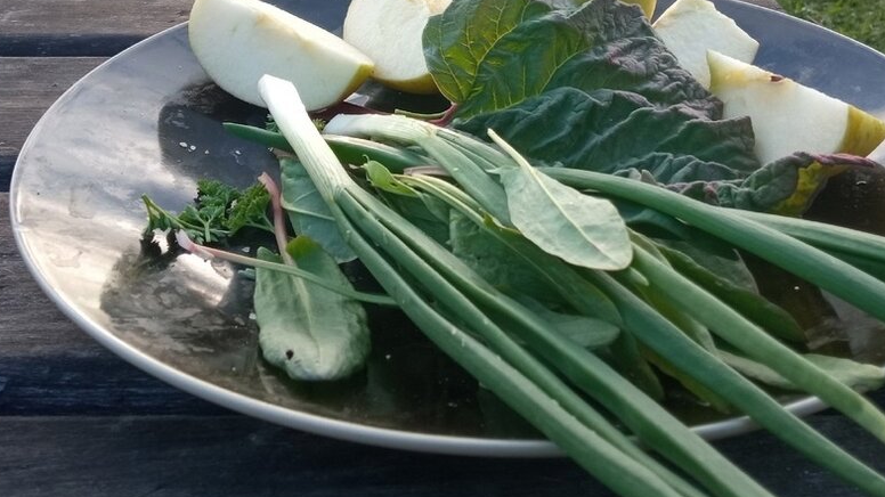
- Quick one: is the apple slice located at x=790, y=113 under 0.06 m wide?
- yep
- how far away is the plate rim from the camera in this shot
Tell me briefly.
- Somewhere near 0.451 m.
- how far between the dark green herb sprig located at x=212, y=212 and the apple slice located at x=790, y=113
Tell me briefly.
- approx 0.197 m
